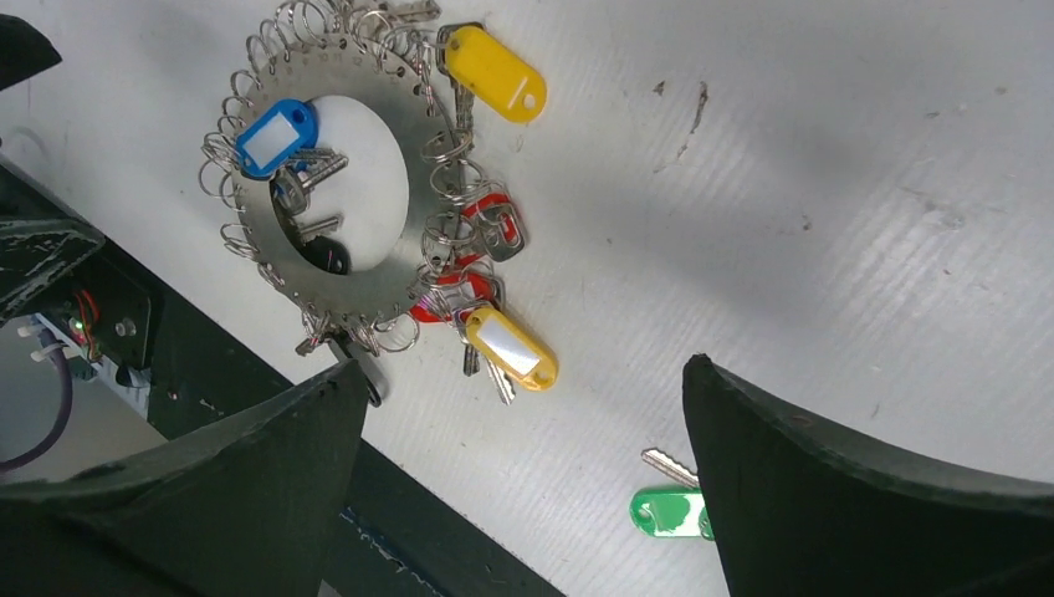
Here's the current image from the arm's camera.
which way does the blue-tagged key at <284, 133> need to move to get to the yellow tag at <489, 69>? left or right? right
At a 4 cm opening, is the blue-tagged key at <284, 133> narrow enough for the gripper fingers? yes
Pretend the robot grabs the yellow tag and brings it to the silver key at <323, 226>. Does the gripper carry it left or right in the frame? left
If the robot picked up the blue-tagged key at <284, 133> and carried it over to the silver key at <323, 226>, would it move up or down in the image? down
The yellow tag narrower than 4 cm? yes
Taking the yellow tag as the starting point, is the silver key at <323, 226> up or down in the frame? down
